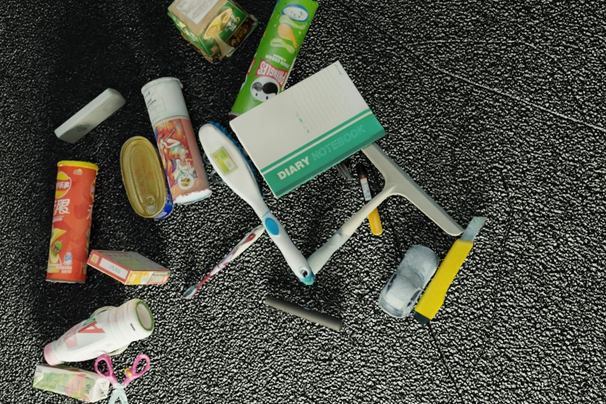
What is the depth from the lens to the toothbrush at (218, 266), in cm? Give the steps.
Edge pixels: (185, 298), (263, 226)
Physical size parallel to the image plane: about 18.0 cm
Size in pixels = sqrt((263 - 185)^2 + (298 - 226)^2) = 106 px
Focal length: about 680 px
Distance = focal length * physical size / size in pixels = 680 * 18.0 / 106 = 115.5 cm
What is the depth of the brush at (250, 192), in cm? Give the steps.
Edge pixels: (206, 123), (308, 284)
Physical size parallel to the image plane: about 31.2 cm
Size in pixels = sqrt((308 - 206)^2 + (284 - 123)^2) = 191 px
Distance = focal length * physical size / size in pixels = 680 * 31.2 / 191 = 111.1 cm
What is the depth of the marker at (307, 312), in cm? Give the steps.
Edge pixels: (264, 297), (342, 326)
Physical size parallel to the image plane: about 13.5 cm
Size in pixels = sqrt((342 - 264)^2 + (326 - 297)^2) = 83 px
Distance = focal length * physical size / size in pixels = 680 * 13.5 / 83 = 110.6 cm
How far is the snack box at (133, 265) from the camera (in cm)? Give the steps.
Edge pixels: (95, 249), (161, 284)
Physical size parallel to the image plane: about 12.2 cm
Size in pixels = sqrt((161 - 95)^2 + (284 - 249)^2) = 75 px
Distance = focal length * physical size / size in pixels = 680 * 12.2 / 75 = 110.6 cm
